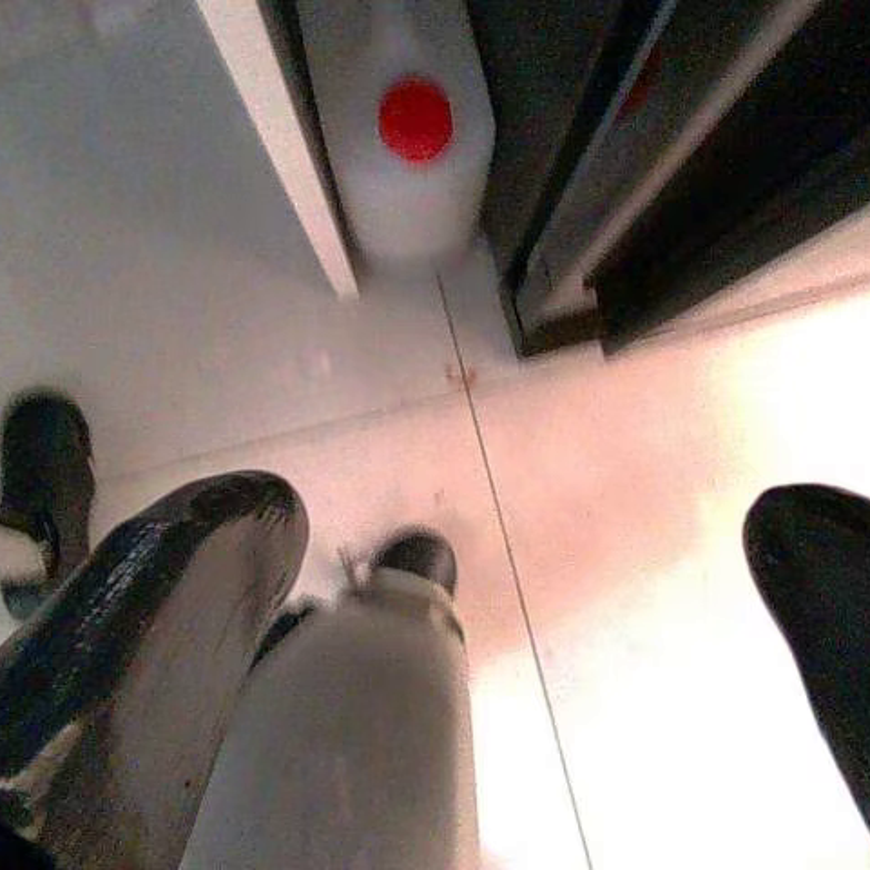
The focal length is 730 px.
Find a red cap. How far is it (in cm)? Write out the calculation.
Pixel: (406, 136)
Edges: (415, 75), (415, 165)
Apparent size = 165 - 75 = 90 px
True size ≈ 4.7 cm
Depth = focal length · true size / apparent size = 730 · 4.7 / 90 = 38.1 cm
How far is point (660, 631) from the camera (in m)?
0.63
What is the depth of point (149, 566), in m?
0.07
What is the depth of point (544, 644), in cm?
62.6
